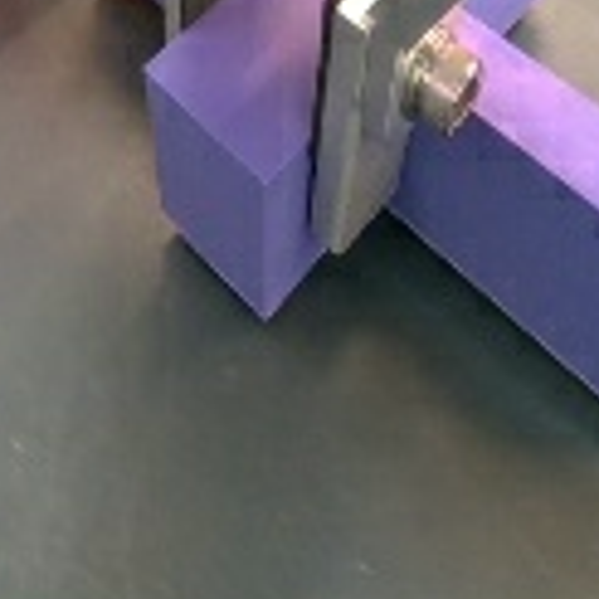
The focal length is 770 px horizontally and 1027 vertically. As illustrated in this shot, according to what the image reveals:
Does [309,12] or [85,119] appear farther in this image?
[85,119]

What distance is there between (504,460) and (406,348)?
0.024 metres

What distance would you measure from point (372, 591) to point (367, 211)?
5.4 centimetres

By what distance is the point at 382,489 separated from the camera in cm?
13.6

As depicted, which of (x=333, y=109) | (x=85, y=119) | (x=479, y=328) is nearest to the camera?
(x=333, y=109)

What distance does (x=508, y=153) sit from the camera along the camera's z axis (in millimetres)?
140

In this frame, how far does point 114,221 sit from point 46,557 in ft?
0.189

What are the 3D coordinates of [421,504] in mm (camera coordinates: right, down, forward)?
(21, 26, 135)

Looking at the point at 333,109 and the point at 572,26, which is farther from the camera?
the point at 572,26

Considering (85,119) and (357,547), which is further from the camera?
(85,119)

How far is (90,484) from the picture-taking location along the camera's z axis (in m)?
0.134

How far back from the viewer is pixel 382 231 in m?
0.163

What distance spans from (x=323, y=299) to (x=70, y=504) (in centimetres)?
5.7

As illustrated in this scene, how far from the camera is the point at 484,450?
5.51 inches

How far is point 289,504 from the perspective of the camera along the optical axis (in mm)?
134

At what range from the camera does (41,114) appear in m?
0.177

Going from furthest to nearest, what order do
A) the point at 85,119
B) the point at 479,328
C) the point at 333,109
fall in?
1. the point at 85,119
2. the point at 479,328
3. the point at 333,109

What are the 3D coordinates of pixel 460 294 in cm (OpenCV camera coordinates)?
(3.2, -0.1, 15.6)

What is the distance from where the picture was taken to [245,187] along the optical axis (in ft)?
0.448

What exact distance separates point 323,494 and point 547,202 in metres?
0.055

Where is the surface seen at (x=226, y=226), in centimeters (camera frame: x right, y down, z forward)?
(-1.4, -1.1, 14.8)

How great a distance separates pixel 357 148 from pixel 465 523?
0.169 ft

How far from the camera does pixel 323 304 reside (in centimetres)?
15.3
